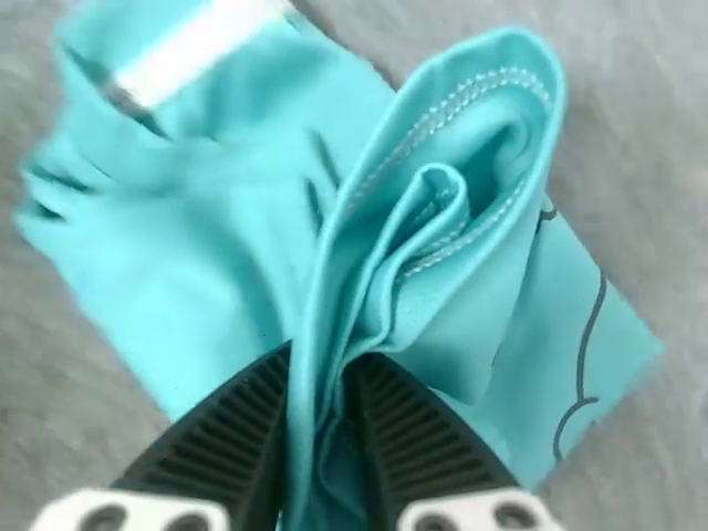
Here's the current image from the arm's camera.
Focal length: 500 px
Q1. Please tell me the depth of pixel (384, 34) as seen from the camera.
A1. 6.3 in

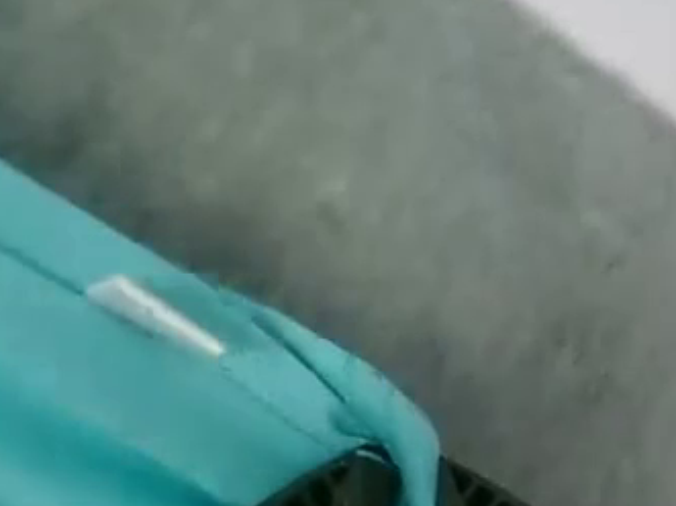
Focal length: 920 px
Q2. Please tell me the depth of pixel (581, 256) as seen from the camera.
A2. 9.6 in

